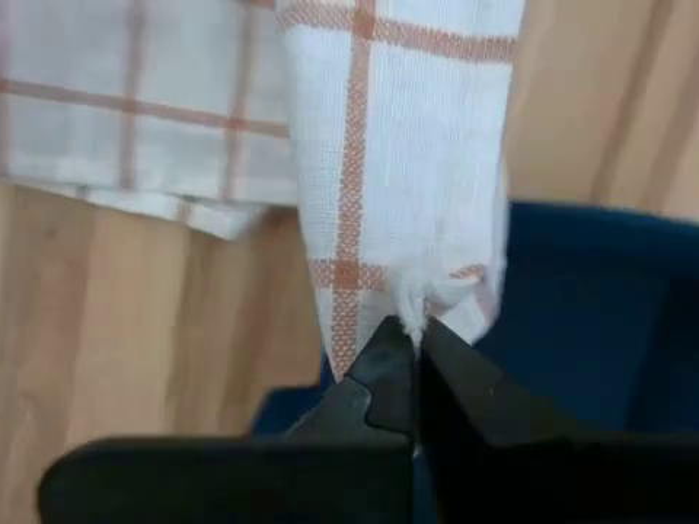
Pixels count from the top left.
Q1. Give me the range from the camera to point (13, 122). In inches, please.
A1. 9.3

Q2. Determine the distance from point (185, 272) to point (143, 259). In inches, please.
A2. 1.0

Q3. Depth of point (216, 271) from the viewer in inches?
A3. 11.0

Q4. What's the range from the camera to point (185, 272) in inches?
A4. 11.0

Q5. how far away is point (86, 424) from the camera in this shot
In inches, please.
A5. 11.5

